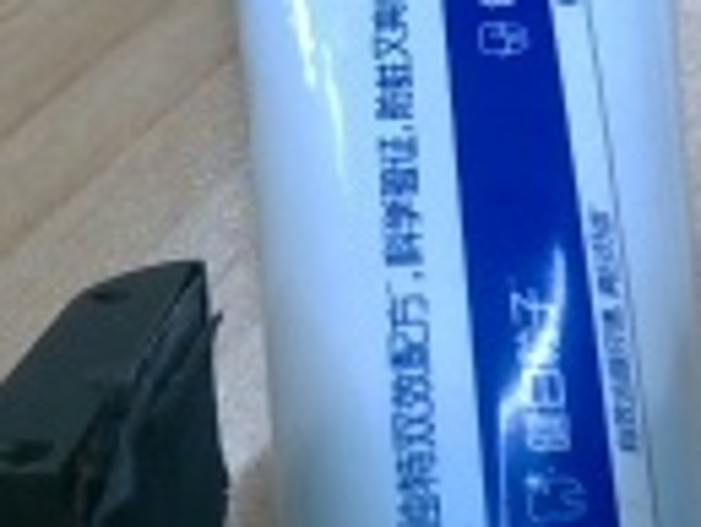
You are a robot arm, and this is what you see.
**Range to the toothpaste tube at (x=475, y=339)? Reply in plain English.**
The depth is 10.2 centimetres.

**what is distance of point (x=692, y=328) to the camera
Reply in plain English.**
Estimated at 10.7 centimetres.

**camera to point (x=122, y=40) longer than camera to point (x=84, y=437)? (Y/N)**
Y

**Find the depth of point (x=176, y=518). Reply in plain English.**
I'd say 9.1 centimetres.

